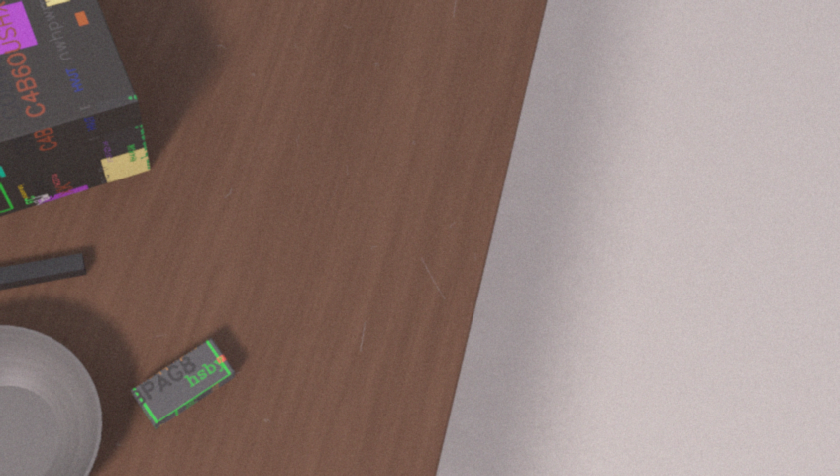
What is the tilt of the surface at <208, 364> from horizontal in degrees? 0
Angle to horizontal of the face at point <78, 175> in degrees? 90
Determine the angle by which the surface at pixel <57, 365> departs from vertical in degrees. 39
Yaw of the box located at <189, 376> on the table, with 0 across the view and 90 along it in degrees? 37
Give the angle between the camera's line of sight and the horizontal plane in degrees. 67
